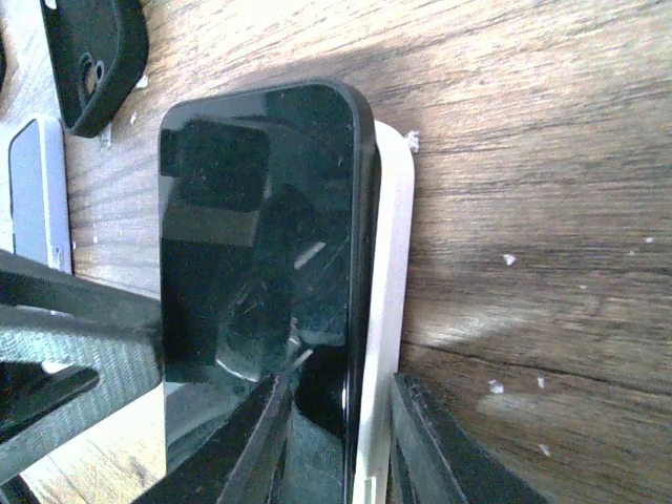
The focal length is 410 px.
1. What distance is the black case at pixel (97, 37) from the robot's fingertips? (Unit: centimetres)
about 21.2 centimetres
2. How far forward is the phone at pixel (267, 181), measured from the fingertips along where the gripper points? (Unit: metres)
about 0.024 metres
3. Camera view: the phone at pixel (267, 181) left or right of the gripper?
left
